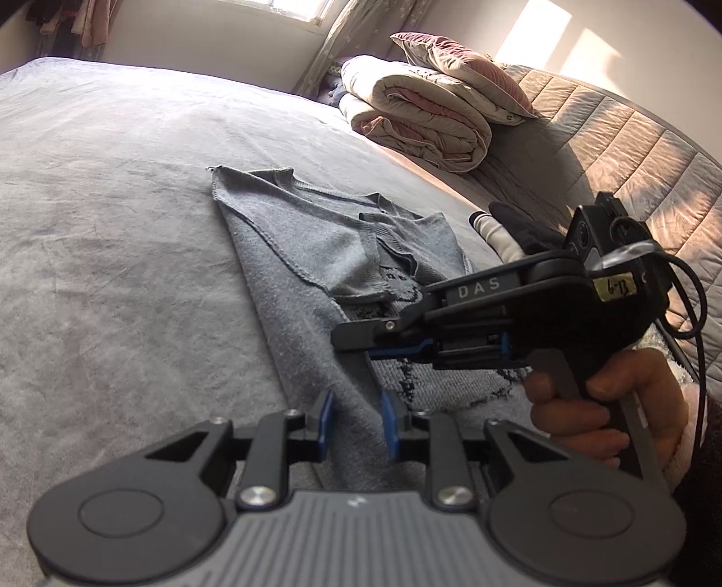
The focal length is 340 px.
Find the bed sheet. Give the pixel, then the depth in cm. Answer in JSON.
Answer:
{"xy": [113, 217], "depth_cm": 22.0}

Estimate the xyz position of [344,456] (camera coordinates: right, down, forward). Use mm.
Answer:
(-6, 65, 150)

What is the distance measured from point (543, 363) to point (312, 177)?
421 millimetres

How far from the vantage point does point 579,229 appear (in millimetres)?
168

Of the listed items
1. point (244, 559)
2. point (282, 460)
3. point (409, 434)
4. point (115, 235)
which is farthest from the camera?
point (115, 235)

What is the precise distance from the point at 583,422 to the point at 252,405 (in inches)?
6.89

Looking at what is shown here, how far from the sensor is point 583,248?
6.42 inches

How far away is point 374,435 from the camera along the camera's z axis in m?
0.16

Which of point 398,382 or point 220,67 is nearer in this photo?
point 398,382

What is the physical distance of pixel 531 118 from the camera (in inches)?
40.48

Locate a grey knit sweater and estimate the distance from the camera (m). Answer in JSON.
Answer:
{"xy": [289, 253], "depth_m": 0.270}

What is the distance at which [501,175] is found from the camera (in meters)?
1.10

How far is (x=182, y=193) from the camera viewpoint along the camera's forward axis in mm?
293

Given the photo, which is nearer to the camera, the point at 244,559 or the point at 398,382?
the point at 244,559

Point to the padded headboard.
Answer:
[632, 149]

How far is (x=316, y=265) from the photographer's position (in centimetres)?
27.6

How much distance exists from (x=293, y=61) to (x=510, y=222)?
2.18 meters

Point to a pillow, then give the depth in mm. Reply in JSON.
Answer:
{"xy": [471, 69], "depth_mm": 842}

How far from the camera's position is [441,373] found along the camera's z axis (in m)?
0.25

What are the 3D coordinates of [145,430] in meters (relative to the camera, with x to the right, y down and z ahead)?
(-0.098, 0.052, 0.129)

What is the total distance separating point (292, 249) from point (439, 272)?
0.534ft
